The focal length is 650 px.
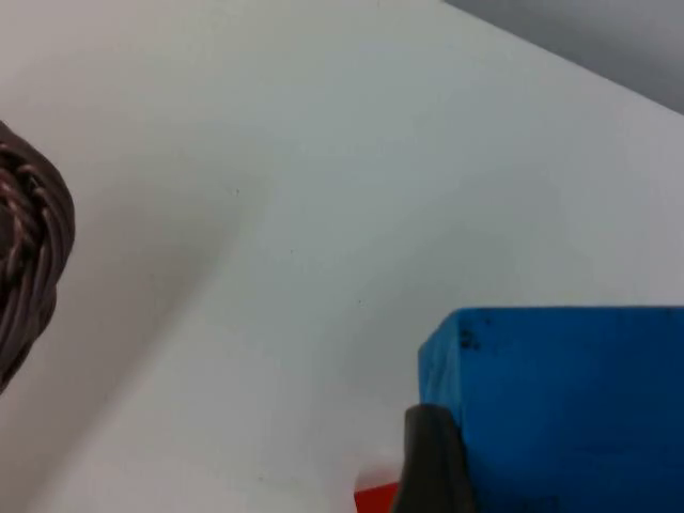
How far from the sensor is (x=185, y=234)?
1.438 ft

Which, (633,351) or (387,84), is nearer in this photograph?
(633,351)

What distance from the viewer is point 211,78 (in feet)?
1.598

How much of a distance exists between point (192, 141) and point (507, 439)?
1.346ft

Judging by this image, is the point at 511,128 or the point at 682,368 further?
the point at 511,128

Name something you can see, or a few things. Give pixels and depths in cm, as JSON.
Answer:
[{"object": "large blue block", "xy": [568, 405], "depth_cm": 9.7}]

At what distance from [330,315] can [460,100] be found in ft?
0.640

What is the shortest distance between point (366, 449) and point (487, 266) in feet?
0.478

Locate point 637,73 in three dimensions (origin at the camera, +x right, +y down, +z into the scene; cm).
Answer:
(23.4, -15.9, 51.9)

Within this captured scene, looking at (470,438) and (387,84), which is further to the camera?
(387,84)

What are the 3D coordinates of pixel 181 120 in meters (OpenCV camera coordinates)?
(-0.115, -0.112, 0.473)

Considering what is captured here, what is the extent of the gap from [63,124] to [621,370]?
1.497 ft

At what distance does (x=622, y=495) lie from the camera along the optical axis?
0.308 ft

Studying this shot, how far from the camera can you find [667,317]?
0.102 meters

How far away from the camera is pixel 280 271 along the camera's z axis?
430 millimetres

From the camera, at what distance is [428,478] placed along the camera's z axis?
88mm

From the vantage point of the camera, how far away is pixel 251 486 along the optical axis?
1.241 feet

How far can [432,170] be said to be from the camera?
46.4 cm
